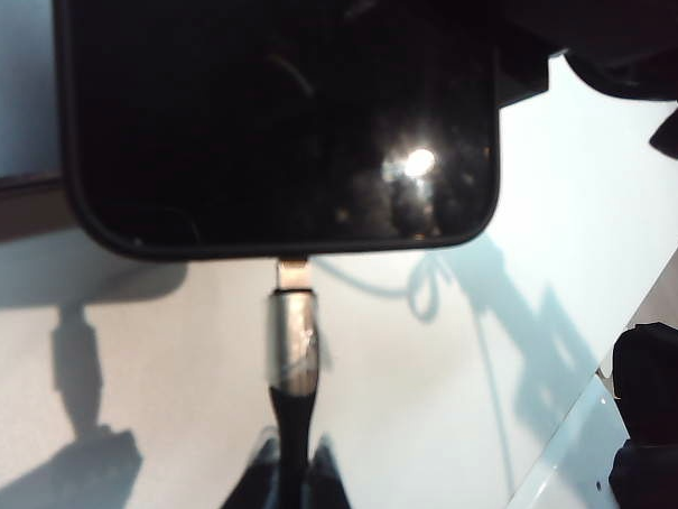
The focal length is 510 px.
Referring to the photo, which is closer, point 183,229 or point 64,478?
point 183,229

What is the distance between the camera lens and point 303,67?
0.088 meters

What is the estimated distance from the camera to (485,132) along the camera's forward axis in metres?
0.102

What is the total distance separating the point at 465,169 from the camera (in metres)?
0.101

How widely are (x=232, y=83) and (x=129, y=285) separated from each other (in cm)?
9.4

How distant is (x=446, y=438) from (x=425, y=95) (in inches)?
7.35

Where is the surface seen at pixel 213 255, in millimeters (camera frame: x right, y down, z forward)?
(-20, 0, 82)

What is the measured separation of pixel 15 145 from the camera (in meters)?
0.127

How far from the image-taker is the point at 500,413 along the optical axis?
0.899 feet

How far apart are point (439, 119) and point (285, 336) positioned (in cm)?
5.1

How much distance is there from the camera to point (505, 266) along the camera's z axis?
321 mm

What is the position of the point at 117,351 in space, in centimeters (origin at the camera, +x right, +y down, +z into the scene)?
(-6.4, 2.8, 14.7)

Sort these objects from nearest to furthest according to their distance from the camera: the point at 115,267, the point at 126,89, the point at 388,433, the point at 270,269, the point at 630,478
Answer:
the point at 126,89 → the point at 115,267 → the point at 270,269 → the point at 388,433 → the point at 630,478

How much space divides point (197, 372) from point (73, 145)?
10.3 cm

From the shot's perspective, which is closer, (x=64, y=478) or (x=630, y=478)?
(x=64, y=478)

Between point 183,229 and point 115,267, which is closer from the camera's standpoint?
point 183,229

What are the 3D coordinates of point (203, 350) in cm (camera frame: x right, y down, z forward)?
(-4.4, 3.1, 16.6)

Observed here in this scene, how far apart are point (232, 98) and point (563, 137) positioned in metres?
0.437

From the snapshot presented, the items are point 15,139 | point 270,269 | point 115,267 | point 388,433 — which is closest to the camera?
point 15,139

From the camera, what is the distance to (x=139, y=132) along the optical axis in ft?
0.253

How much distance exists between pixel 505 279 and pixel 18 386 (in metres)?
0.264

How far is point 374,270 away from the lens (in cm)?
23.4

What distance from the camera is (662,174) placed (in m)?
0.674
